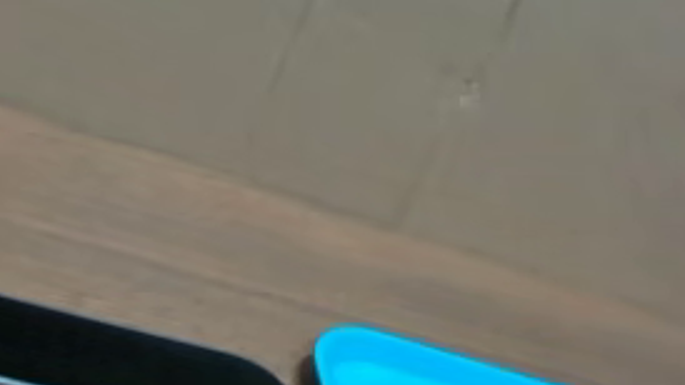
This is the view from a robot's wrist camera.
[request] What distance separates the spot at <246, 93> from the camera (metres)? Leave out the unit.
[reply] 0.612
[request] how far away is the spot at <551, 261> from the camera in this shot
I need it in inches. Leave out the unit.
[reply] 29.4
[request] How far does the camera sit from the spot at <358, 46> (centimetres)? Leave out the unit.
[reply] 61.8
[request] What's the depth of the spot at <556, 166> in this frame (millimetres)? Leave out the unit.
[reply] 706
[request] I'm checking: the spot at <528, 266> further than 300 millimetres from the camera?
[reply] Yes
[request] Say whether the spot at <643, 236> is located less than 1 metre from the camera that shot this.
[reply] Yes
